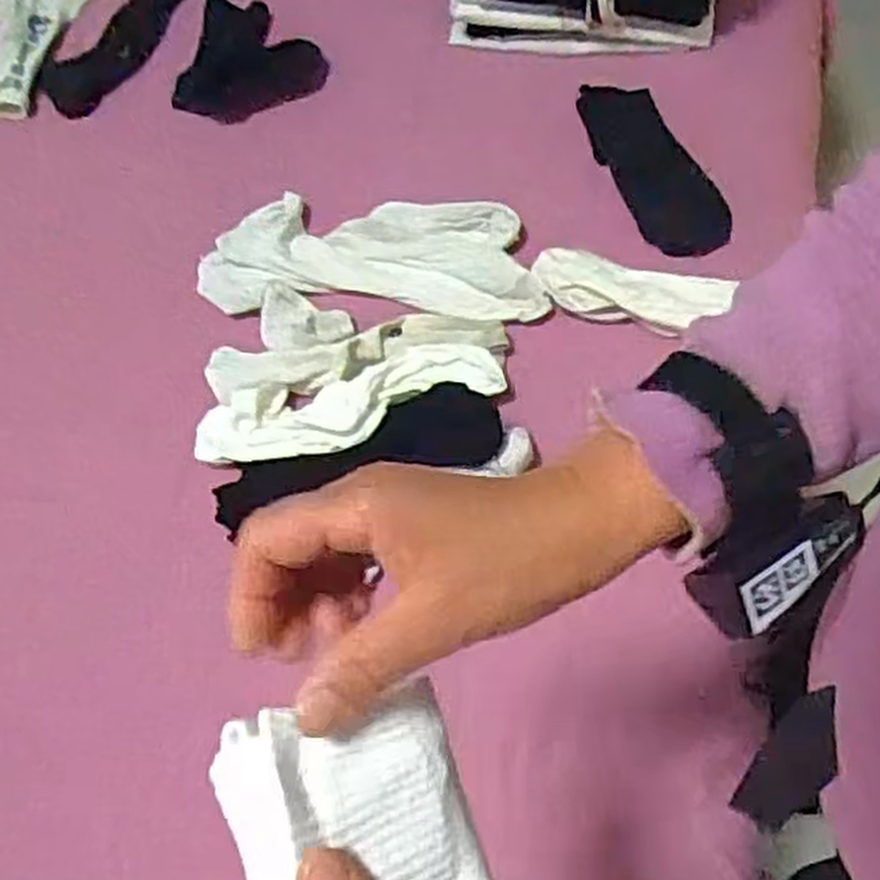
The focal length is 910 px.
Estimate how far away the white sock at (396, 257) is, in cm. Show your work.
Opposite edges: (196, 286), (549, 295)
True size ≈ 33.0 cm
Size in the image = √((549 - 196)² + (295 - 286)²) = 353 px
Depth = focal length × true size / size in the image = 910 × 33.0 / 353 = 85.1 cm
